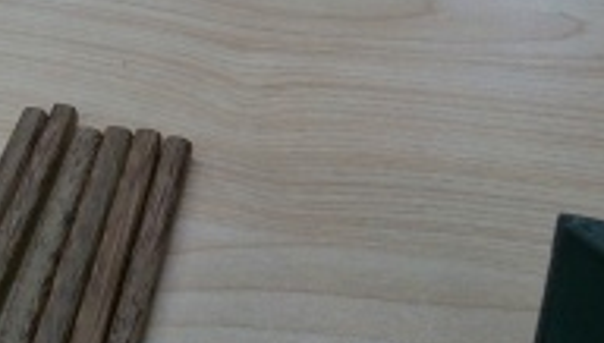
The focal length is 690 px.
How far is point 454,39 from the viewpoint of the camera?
20.7 centimetres

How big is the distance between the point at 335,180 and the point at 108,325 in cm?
6.5

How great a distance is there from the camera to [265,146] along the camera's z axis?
172mm

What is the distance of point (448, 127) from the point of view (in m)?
0.182

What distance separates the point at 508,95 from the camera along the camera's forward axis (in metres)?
0.192

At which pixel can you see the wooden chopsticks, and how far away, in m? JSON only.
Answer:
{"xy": [73, 284], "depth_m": 0.132}

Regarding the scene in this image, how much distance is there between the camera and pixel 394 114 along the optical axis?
0.183m

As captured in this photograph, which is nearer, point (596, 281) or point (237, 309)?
point (596, 281)

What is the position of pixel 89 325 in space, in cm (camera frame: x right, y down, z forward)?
(-4.1, 3.0, 12.7)

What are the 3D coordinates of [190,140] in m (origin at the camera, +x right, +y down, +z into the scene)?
(-0.028, -0.008, 0.170)

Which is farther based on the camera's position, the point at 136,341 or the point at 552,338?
the point at 136,341

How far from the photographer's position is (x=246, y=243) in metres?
0.151

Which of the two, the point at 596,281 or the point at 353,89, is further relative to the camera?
the point at 353,89

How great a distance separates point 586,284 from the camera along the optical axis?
0.298ft

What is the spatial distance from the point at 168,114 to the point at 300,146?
3.5cm

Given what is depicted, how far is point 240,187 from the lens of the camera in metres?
0.162

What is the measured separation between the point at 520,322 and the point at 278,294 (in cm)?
4.9

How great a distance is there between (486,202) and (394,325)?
0.041m
